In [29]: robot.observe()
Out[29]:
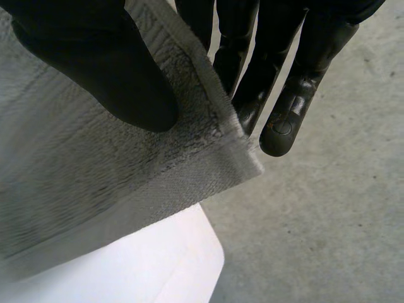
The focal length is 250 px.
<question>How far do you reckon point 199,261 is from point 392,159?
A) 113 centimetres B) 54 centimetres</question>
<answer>B</answer>
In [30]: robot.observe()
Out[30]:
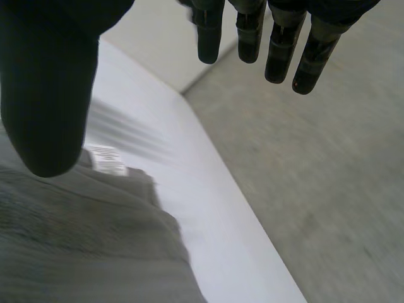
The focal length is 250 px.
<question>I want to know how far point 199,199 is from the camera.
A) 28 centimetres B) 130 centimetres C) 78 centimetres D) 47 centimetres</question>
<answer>D</answer>
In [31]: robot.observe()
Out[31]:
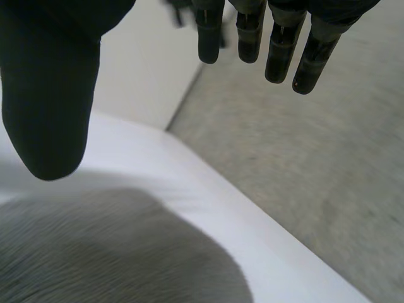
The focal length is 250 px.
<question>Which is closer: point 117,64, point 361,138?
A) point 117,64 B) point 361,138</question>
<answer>B</answer>
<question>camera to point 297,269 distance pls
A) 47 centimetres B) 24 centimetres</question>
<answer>A</answer>
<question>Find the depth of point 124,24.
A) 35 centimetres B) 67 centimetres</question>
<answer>B</answer>
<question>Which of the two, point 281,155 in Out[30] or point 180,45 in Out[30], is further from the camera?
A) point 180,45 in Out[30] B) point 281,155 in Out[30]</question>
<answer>A</answer>
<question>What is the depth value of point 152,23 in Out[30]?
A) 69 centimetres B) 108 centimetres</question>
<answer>A</answer>
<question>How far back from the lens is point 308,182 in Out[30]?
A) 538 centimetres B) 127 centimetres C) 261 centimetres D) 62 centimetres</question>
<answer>D</answer>
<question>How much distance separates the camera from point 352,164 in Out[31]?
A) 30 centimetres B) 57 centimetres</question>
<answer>B</answer>
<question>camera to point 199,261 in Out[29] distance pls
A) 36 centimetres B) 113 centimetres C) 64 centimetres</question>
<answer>C</answer>
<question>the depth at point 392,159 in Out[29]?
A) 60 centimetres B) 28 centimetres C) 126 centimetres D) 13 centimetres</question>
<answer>A</answer>
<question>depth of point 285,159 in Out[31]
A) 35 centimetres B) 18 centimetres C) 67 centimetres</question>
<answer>C</answer>
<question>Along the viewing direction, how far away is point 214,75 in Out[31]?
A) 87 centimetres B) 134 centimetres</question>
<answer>A</answer>
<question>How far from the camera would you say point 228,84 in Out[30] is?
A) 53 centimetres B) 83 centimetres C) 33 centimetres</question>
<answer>B</answer>
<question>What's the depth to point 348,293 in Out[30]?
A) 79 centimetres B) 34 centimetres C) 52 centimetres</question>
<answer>C</answer>
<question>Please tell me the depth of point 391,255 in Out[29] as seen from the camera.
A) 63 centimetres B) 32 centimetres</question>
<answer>A</answer>
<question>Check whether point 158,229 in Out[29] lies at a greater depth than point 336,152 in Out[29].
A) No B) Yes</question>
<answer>A</answer>
